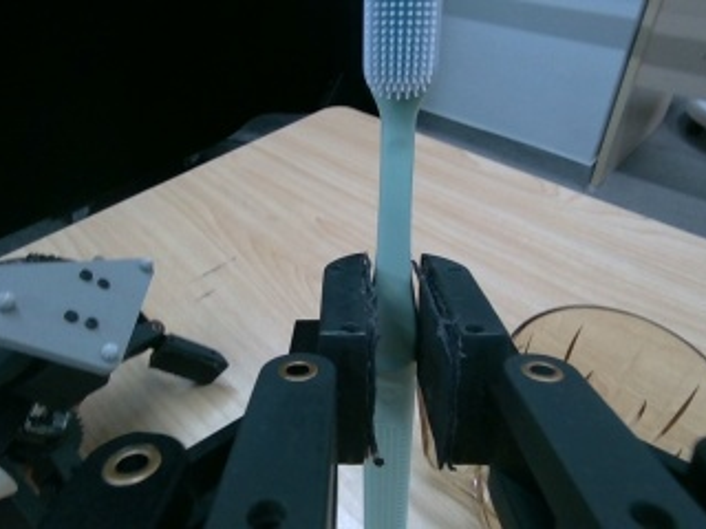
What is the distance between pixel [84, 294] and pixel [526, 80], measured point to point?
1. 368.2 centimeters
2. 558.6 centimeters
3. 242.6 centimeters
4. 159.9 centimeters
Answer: 4
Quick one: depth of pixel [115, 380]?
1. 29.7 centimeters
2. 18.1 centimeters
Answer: 1
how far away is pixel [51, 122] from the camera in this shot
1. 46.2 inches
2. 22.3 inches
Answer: 1
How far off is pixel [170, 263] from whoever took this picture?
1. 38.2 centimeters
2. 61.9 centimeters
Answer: 1
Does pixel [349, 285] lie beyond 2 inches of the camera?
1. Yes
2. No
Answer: 1
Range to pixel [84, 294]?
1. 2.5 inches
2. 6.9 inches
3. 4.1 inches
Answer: 2
